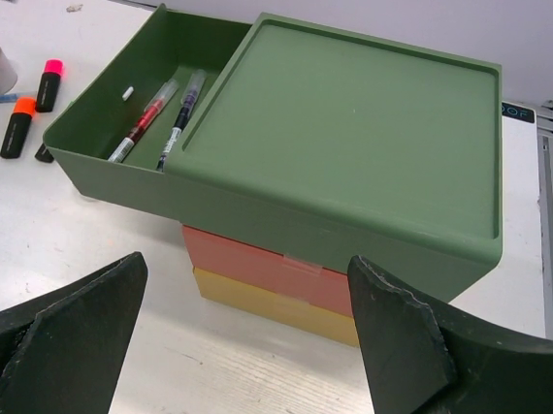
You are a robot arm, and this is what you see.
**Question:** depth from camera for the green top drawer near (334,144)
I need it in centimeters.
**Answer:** 24.4 centimeters

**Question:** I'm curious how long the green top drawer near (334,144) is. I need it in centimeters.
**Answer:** 29.2 centimeters

